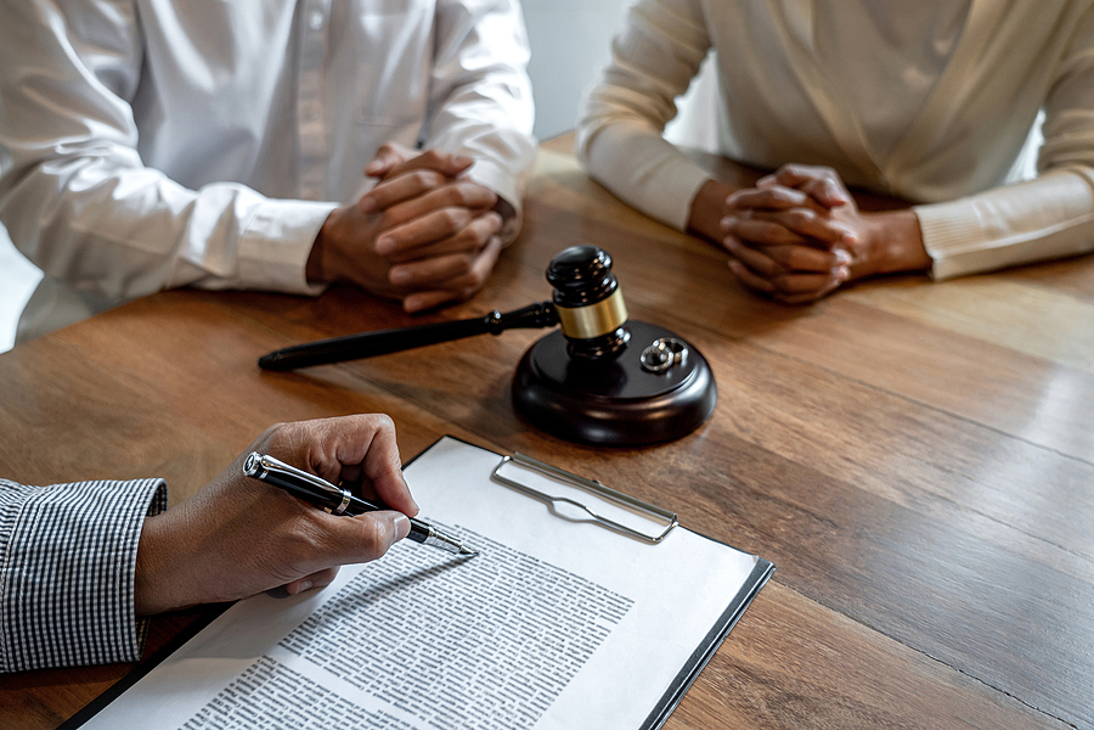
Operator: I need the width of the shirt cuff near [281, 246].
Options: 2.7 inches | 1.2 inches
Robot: 2.7 inches
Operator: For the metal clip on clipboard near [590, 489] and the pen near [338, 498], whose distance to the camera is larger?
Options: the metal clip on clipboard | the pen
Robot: the metal clip on clipboard
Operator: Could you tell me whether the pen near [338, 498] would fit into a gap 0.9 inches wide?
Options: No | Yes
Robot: Yes
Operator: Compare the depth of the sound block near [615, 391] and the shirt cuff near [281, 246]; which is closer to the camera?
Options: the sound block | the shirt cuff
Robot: the sound block
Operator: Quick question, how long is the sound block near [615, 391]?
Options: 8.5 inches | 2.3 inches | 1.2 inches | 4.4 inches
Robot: 4.4 inches
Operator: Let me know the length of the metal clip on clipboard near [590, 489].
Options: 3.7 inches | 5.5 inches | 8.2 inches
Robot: 3.7 inches
